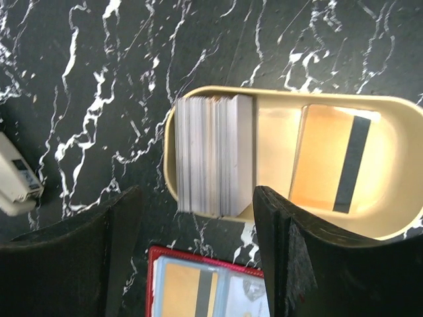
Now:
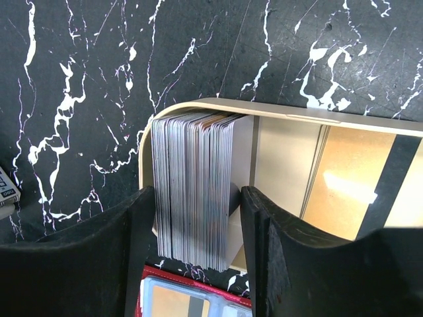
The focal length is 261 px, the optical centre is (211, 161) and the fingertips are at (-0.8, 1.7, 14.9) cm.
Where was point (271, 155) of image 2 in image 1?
[267, 134]
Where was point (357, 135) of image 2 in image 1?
[328, 112]
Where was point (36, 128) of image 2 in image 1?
[66, 127]
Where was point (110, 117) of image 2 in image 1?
[134, 113]
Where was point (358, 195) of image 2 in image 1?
[334, 159]
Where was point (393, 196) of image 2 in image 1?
[359, 158]
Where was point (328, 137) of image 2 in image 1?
[308, 116]
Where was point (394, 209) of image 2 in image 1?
[361, 168]
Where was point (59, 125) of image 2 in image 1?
[88, 123]
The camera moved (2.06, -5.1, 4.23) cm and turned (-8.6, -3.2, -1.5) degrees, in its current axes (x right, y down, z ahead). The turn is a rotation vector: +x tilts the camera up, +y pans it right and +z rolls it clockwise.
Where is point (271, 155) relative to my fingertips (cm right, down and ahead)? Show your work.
Match in image 1: (267, 134)
Lens distortion: small
With the camera's turn undone = (267, 134) rotated by (8.6, 3.2, 1.5) degrees = (285, 95)
Parallax in y = 95 - 155 = -60 px
Pixels from centre = 95 - 161 = -66 px
Depth = (focal length * move down - pixels from centre * move ahead) / parallax = (261 * (-5.1) - (-66) * 4.23) / (-60) = (-1331.1 - (-279.18)) / (-60) = -1051.92 / (-60) = 17.5 cm
Right of the camera = (x - centre x) * depth / focal length = (271 - 211) * 17.5 / 261 = 4.0 cm
Down from the camera = (y - centre y) * depth / focal length = (155 - 161) * 17.5 / 261 = -0.4 cm
From the fingertips = (right, down, depth) - fingertips = (4.0, -0.4, 17.5) - (-0.8, 1.7, 14.9) = (4.8, -2.1, 2.6) cm
Between the fingers? no
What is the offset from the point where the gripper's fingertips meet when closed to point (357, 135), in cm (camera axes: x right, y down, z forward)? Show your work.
Match in image 1: (328, 112)
Lens distortion: small
With the camera's turn undone = (328, 112) rotated by (8.6, 3.2, 1.5) degrees = (353, 71)
Parallax in y = 71 - 135 = -64 px
Pixels from centre = 71 - 161 = -90 px
Depth = (focal length * move down - pixels from centre * move ahead) / parallax = (261 * (-5.1) - (-90) * 4.23) / (-64) = (-1331.1 - (-380.7)) / (-64) = -950.4 / (-64) = 14.8 cm
Right of the camera = (x - centre x) * depth / focal length = (357 - 211) * 14.8 / 261 = 8.3 cm
Down from the camera = (y - centre y) * depth / focal length = (135 - 161) * 14.8 / 261 = -1.5 cm
From the fingertips = (right, down, depth) - fingertips = (8.3, -1.5, 14.8) - (-0.8, 1.7, 14.9) = (9.1, -3.2, -0.1) cm
Between the fingers? no
